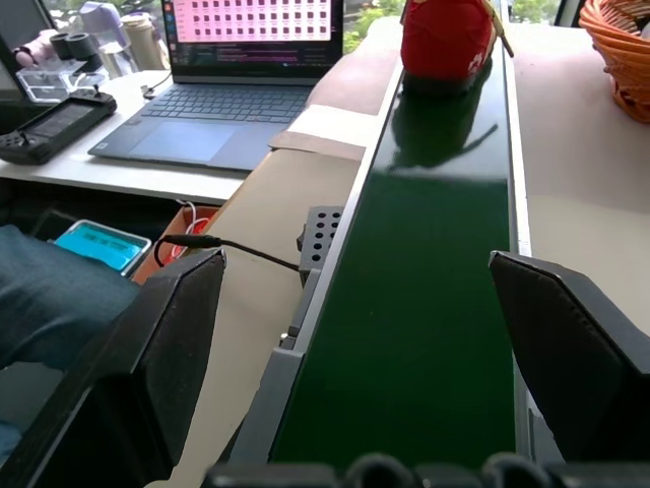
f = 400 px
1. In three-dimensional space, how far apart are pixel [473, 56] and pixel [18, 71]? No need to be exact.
It's about 131 cm.
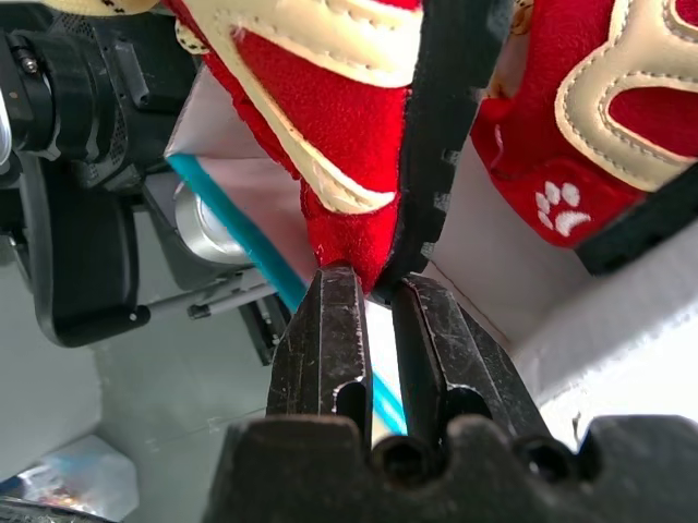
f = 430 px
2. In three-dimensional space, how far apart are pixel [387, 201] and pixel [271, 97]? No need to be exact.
It's about 3 cm.
